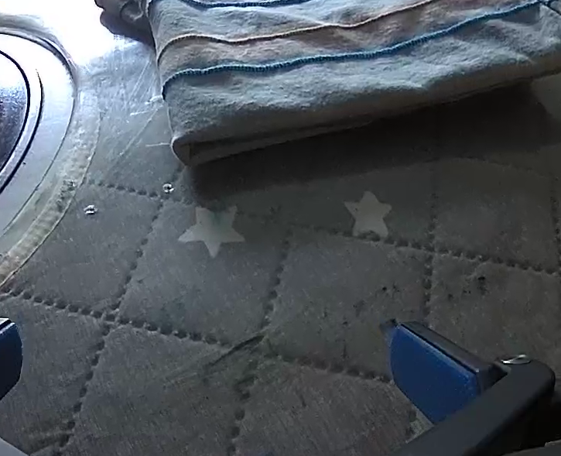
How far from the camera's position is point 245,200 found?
0.223 meters

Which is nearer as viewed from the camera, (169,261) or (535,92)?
(169,261)

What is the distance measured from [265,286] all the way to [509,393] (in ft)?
0.395

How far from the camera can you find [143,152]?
0.239 meters

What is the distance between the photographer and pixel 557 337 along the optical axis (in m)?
0.180

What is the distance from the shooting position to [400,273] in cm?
20.0

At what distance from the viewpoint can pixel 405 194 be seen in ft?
0.739

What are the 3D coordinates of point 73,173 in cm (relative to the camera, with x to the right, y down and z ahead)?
(-8.8, -2.2, 23.2)

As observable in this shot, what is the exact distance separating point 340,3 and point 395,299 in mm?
165

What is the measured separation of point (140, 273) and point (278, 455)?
8.1cm

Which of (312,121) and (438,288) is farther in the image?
(312,121)

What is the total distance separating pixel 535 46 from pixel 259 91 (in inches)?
5.22

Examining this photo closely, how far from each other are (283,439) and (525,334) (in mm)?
88

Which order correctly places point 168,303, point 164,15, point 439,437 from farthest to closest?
1. point 164,15
2. point 168,303
3. point 439,437

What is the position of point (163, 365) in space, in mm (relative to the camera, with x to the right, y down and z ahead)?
(-36, 44, 176)

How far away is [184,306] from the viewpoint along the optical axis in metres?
0.191

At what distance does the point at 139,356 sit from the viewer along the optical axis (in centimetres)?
17.7

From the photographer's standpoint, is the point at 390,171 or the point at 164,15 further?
the point at 164,15

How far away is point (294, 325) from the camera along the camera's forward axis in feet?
0.612

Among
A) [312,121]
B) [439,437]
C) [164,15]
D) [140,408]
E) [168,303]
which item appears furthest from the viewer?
[164,15]

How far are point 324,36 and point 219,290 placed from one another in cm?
13.5

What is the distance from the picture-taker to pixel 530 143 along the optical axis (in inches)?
9.64

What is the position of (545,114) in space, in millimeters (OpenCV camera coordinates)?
(132, -53, 259)
